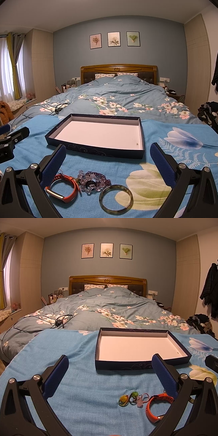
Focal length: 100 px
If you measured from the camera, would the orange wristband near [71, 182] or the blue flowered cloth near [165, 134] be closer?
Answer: The orange wristband
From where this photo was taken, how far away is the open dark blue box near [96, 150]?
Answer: 243 mm
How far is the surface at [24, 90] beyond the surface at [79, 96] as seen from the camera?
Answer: 1058 mm
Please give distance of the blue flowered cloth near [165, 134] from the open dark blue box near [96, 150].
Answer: 244 mm
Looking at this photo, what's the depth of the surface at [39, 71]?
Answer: 2055 mm
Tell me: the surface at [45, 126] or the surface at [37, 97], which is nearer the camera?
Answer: The surface at [45, 126]
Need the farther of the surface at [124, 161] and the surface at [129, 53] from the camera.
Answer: The surface at [129, 53]
